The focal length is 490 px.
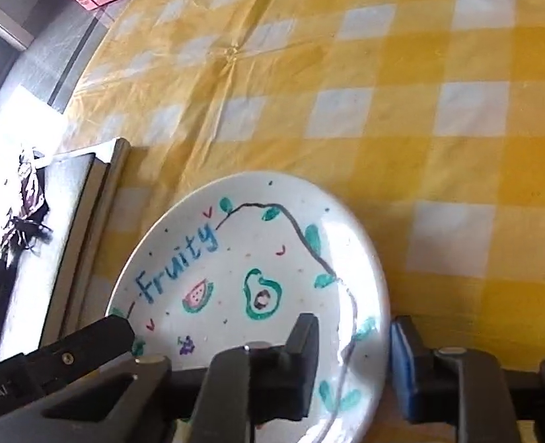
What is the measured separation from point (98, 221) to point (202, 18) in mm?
155

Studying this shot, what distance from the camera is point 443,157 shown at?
178mm

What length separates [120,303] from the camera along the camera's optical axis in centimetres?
20.6

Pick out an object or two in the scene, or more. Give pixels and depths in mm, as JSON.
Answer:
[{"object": "yellow checked tablecloth", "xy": [494, 134], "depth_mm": 170}]

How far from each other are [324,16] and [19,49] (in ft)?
7.346

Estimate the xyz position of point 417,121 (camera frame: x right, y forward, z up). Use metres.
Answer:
(0.058, 0.191, 0.041)

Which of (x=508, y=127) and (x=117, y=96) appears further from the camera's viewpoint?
(x=117, y=96)

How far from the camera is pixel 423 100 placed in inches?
7.62

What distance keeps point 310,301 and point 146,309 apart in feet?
0.255

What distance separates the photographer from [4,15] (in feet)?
6.086

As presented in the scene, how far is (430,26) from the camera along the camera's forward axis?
208 millimetres

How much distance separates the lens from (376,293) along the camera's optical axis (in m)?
0.144

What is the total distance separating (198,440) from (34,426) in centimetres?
2.6

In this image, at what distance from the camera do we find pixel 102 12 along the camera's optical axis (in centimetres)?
156.0

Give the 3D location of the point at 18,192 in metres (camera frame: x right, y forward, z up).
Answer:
(-0.178, 0.312, 0.018)

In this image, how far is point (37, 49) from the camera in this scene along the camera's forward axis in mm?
1865

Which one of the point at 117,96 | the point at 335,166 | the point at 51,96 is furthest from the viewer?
the point at 51,96
